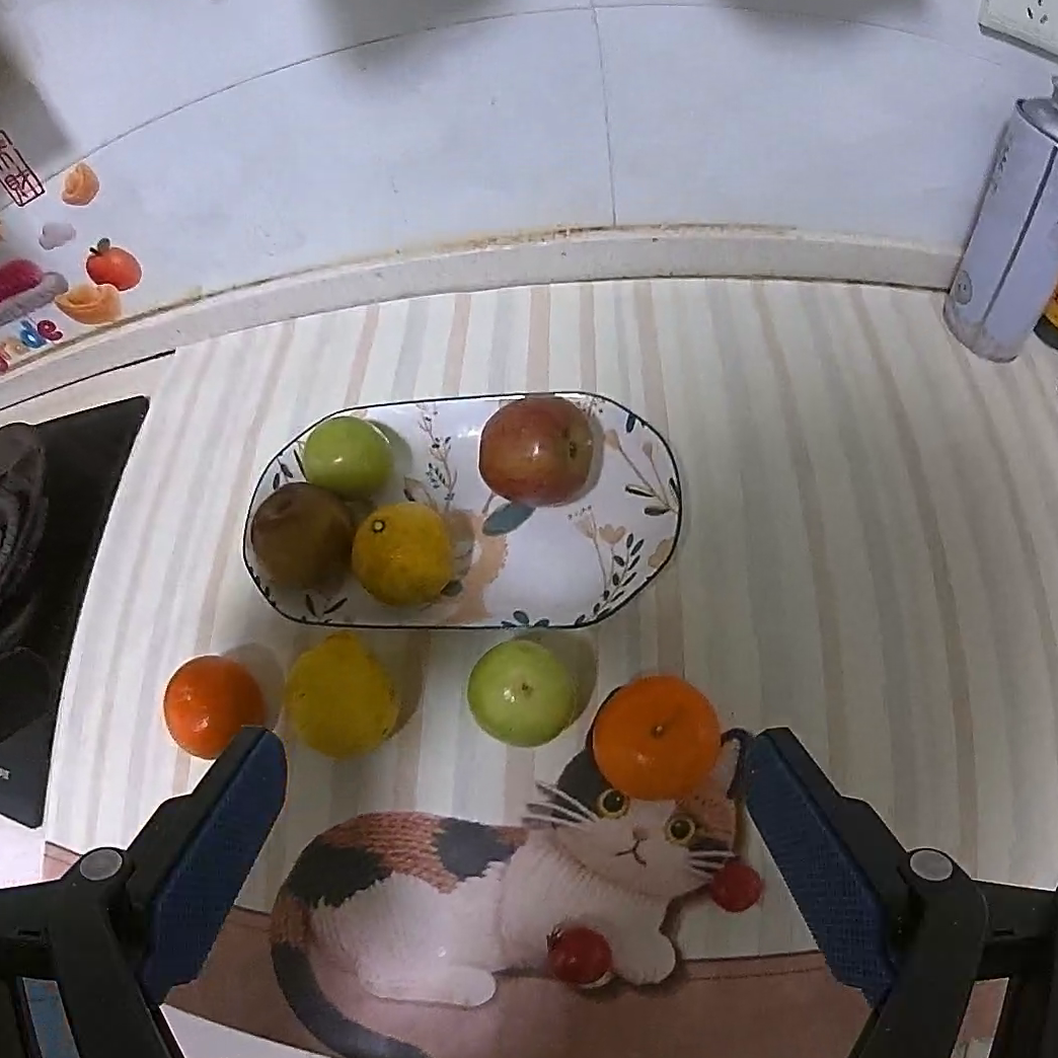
Prompt: If the camera were centred on the dark red fruit located at (739, 886) and should pan to centre the red apple located at (536, 452), which pan direction would be an error, right or left?
Response: Right

Prompt: If the green apple located at (519, 689) drifted to the left in the image, would it gain clearance from the dark red fruit located at (739, 886)?
Response: Yes

Prompt: If the photo is cropped starting at the upper edge, would the red apple located at (536, 452) be removed before the green apple located at (519, 689)?
Response: Yes

